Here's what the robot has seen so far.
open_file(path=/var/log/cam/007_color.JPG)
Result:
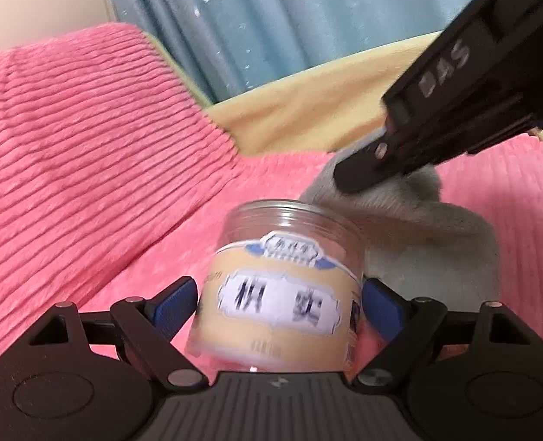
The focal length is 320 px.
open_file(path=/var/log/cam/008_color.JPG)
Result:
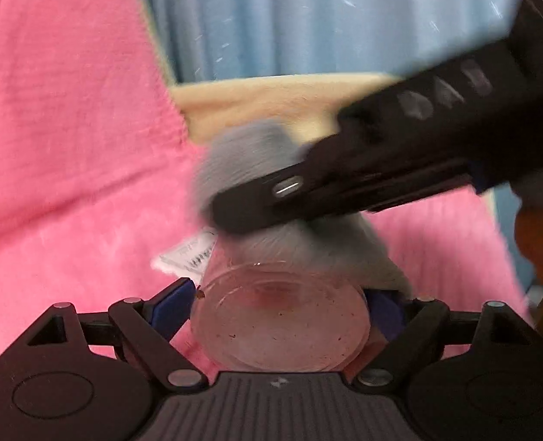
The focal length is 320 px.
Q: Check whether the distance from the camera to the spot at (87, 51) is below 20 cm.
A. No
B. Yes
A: A
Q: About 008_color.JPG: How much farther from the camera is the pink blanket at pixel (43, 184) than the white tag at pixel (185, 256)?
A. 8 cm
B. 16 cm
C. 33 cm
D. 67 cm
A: A
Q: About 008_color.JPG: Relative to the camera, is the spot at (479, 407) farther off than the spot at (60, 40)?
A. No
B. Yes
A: A
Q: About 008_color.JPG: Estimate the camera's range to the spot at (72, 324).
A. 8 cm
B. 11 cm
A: A
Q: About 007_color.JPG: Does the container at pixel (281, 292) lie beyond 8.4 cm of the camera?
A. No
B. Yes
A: B
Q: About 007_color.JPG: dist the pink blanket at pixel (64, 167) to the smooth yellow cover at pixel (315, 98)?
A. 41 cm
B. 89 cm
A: A
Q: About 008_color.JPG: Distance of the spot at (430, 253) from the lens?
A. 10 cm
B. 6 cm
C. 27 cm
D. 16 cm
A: C
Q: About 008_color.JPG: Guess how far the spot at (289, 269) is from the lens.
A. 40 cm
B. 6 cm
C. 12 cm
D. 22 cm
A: C
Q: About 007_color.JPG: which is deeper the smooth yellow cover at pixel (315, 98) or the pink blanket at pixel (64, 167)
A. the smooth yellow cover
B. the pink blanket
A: A
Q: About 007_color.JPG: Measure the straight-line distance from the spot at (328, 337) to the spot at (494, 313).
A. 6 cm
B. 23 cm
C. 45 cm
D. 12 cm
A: A
